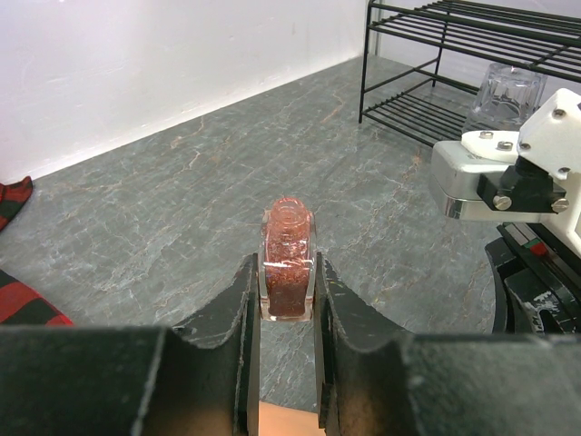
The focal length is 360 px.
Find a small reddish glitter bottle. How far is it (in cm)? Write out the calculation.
Position in the image: (287, 258)
Edges: (259, 258), (315, 258)
Span in the image = 315 - 259 = 56 px
True span ≈ 1.9 cm
Distance = focal length * true span / span in the image = 360 * 1.9 / 56 = 12.2 cm
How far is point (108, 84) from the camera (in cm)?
52.7
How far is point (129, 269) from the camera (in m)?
0.369
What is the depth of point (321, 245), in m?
0.377
